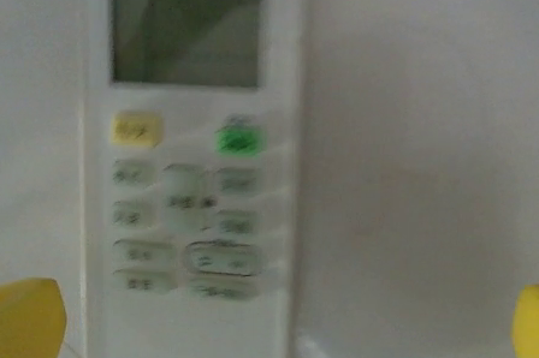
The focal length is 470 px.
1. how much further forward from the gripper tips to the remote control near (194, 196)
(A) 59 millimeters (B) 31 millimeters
(B)
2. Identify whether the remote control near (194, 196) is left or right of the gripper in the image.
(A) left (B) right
(A)
